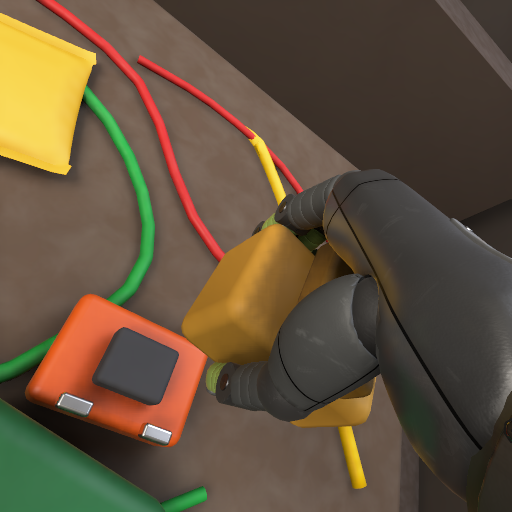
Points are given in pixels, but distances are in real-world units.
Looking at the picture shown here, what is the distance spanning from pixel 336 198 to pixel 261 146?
505mm

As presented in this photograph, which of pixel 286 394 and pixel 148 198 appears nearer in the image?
pixel 286 394

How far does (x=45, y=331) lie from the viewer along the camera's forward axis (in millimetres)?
355

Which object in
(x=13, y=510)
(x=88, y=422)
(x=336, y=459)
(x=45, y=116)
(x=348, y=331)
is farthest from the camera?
(x=336, y=459)

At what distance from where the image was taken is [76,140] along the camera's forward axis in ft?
1.455

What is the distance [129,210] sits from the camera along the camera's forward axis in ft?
1.475

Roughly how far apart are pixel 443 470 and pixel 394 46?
4.979 feet

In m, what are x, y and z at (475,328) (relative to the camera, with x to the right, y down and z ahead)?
(0.042, 0.014, 0.070)

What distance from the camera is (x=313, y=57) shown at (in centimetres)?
139.7

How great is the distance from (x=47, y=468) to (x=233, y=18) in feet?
4.929

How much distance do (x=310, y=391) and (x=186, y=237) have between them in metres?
0.393

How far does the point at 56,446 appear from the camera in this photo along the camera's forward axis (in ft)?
0.878

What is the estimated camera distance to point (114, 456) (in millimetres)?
350

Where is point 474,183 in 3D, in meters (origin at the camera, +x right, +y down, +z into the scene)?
(0.982, -0.326, 1.660)

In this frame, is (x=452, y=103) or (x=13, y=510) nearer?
(x=13, y=510)

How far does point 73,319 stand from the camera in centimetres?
32.9

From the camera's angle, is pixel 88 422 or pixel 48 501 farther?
pixel 88 422

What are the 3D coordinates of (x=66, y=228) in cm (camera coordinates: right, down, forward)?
(-20.5, -3.0, 40.0)

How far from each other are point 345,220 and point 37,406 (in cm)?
34.2

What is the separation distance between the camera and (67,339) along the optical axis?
319mm

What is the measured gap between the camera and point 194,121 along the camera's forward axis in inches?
22.16

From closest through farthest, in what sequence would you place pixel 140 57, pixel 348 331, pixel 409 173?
1. pixel 348 331
2. pixel 140 57
3. pixel 409 173

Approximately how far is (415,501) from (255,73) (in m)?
1.918
